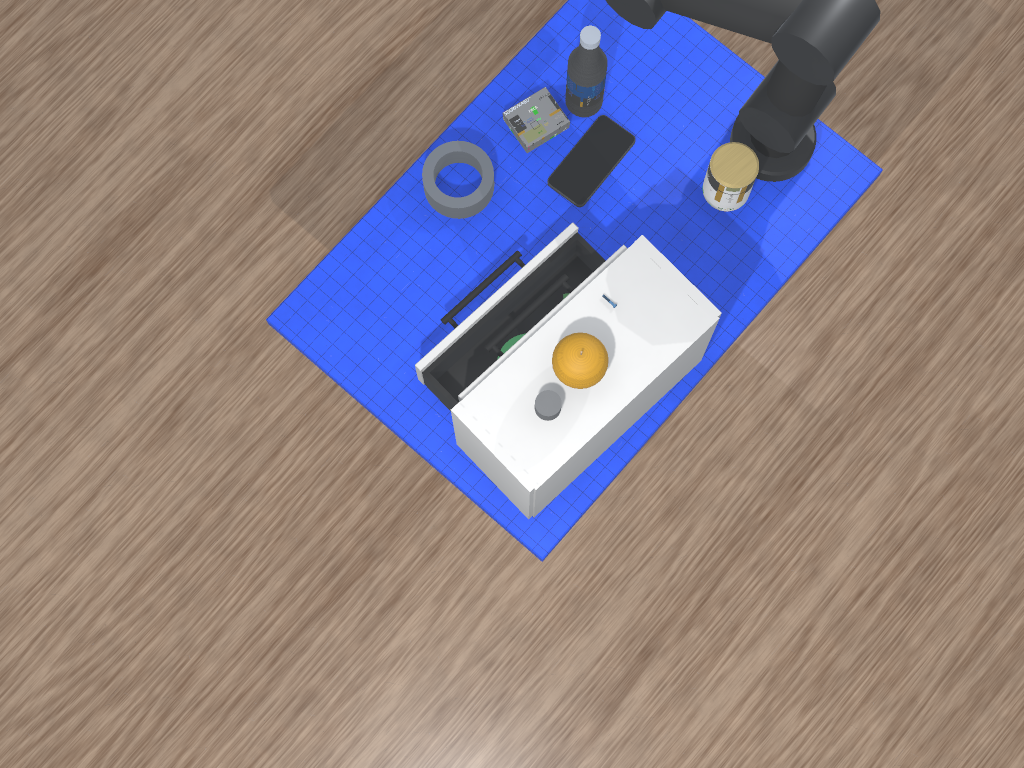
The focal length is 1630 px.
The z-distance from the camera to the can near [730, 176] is 2.4 metres.
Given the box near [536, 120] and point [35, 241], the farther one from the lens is point [35, 241].
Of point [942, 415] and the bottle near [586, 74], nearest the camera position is the bottle near [586, 74].
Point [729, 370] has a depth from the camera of 3.3 metres.
